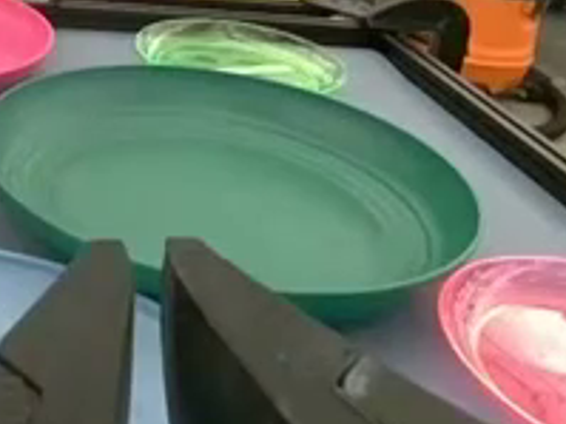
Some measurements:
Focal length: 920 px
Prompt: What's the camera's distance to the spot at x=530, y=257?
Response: 0.475 meters

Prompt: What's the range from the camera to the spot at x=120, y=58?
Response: 0.649 meters

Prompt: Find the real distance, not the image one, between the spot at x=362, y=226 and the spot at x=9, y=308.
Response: 0.208 meters

